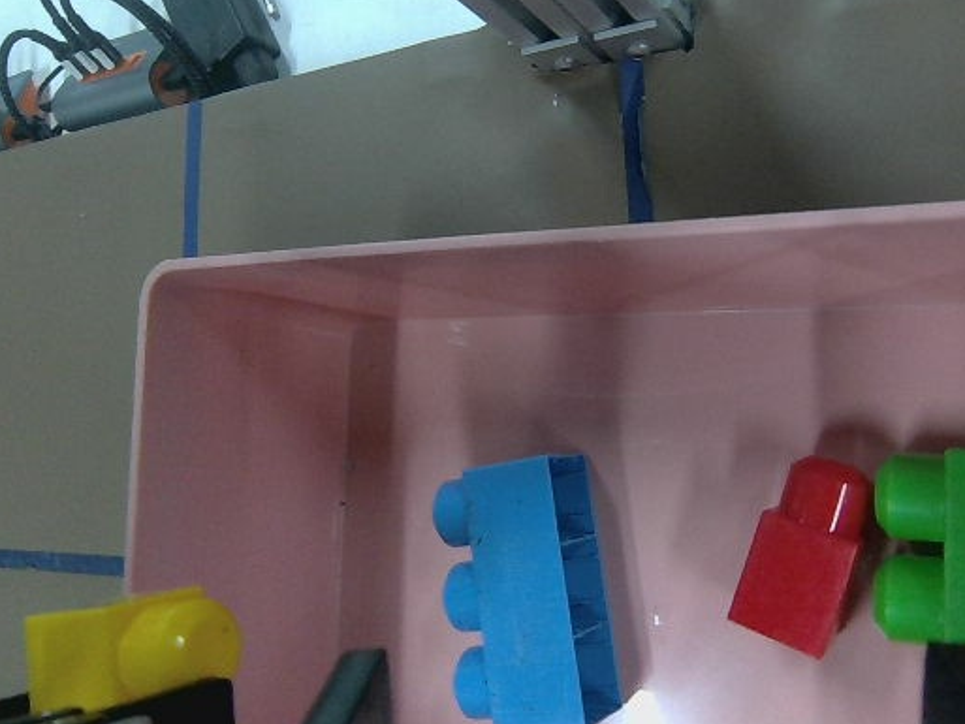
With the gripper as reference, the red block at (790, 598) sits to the right.
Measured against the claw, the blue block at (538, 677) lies left.
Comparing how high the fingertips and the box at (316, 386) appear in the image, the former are lower.
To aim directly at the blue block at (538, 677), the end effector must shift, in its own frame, down.
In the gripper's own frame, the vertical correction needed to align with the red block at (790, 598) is 33 mm down.
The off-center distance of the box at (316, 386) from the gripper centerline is 128 mm to the left.
